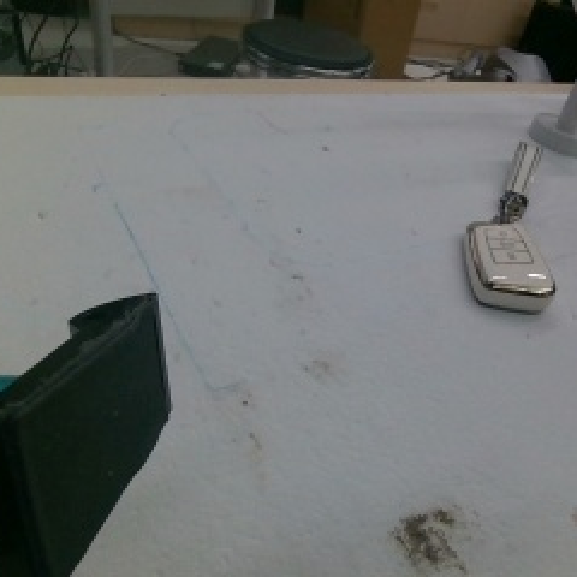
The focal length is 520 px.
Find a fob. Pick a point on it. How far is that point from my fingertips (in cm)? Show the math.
Where the fingertips would meet: at (402, 323), depth: about 11.4 cm
Fob: at (508, 270), depth: about 26.1 cm
Forward = object depth - fingertip depth = 26.1 - 11.4 = 14.7 cm
Right of the fingertips: about 6.5 cm
Down from the fingertips: about -1.7 cm
Straight-line distance = sqrt(forward^2 + right^2 + down^2) = sqrt(14.7^2 + 6.5^2 + (-1.7)^2) = 16.2 cm
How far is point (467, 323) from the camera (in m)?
0.247
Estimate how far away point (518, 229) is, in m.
0.297
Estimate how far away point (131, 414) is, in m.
0.077
